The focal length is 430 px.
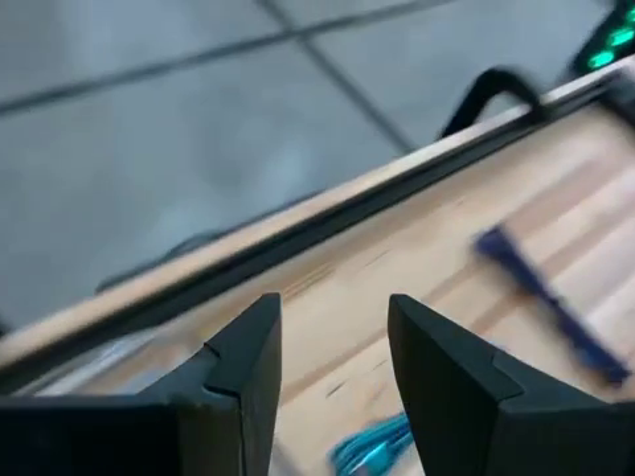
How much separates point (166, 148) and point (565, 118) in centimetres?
122.4

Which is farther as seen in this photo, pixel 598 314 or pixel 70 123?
pixel 70 123

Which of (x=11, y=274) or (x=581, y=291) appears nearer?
(x=581, y=291)

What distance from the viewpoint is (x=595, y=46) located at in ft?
6.54

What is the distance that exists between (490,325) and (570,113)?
349 mm

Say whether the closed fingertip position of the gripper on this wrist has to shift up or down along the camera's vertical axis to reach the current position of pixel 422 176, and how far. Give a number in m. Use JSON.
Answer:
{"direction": "up", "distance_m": 0.082}

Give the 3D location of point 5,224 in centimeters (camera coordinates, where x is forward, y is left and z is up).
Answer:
(117.9, 88.2, 3.9)

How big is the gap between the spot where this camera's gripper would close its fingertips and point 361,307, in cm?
25.1

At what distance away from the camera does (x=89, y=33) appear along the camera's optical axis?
1675 millimetres

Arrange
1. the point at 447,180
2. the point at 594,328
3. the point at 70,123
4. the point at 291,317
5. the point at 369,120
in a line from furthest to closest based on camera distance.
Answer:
the point at 369,120, the point at 70,123, the point at 447,180, the point at 594,328, the point at 291,317

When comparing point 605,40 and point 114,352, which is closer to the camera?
point 114,352

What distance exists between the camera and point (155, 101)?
1.55m

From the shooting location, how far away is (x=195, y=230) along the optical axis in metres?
1.28

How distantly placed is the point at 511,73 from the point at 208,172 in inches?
42.86

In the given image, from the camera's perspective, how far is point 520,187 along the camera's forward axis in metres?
0.47

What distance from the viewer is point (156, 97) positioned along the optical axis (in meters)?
1.56

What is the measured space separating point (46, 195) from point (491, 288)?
1309 mm

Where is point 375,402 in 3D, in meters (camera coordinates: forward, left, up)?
(0.315, -0.042, -0.121)

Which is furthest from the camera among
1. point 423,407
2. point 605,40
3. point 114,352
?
point 605,40

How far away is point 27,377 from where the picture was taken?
27.2 cm

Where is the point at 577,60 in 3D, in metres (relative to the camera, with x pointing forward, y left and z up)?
(2.103, -1.265, 0.867)

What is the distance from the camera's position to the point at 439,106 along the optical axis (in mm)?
1845

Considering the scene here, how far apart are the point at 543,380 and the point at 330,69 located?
1.93 meters

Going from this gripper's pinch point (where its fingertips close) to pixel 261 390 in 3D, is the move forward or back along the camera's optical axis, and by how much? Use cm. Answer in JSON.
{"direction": "back", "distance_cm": 3.3}

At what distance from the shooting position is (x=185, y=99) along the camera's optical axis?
1581 millimetres

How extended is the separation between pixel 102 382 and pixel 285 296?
14.4 centimetres

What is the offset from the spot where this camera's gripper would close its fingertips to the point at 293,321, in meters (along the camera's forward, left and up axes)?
(0.228, 0.027, -0.046)
